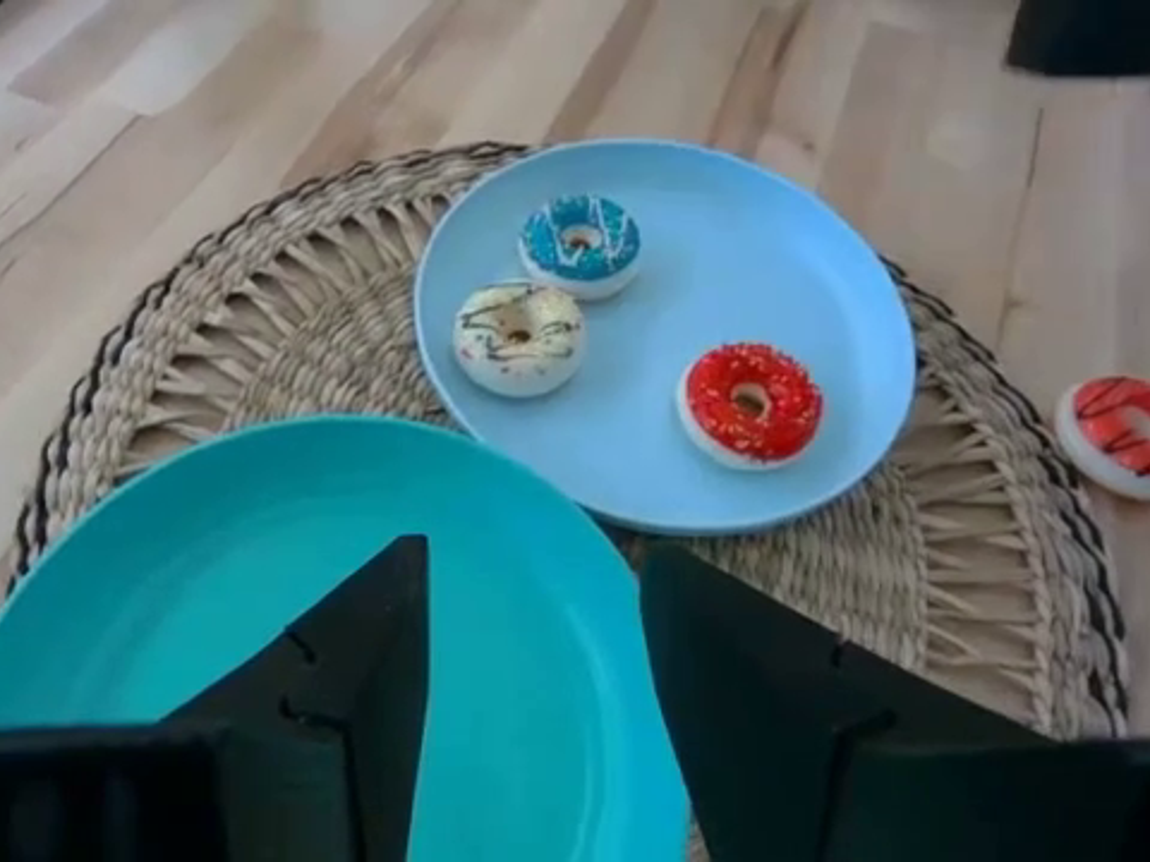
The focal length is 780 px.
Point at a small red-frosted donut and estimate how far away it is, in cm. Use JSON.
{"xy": [748, 396], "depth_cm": 28.8}
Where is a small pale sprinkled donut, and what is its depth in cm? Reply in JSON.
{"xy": [521, 334], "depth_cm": 29.8}
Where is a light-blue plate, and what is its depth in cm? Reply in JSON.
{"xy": [760, 274], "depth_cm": 32.9}
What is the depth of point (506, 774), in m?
0.227
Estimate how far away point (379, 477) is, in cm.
26.4
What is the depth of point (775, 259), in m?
0.333
